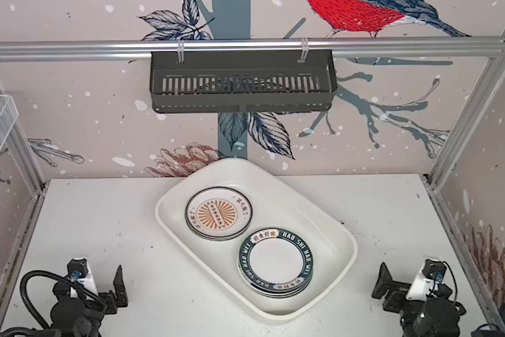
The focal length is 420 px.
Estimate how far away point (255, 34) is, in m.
0.96
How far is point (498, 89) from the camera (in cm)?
99.9
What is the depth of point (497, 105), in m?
1.02
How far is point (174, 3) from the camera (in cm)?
90.1
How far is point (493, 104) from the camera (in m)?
1.03
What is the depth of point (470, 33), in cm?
94.3
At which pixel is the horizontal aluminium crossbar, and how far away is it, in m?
(148, 51), 0.920 m
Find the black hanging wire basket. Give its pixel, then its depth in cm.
(182, 81), 95.7 cm
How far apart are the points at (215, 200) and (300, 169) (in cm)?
28.8
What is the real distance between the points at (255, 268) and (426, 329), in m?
0.40
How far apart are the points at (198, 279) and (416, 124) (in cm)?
72.7
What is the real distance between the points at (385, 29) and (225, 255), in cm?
64.4
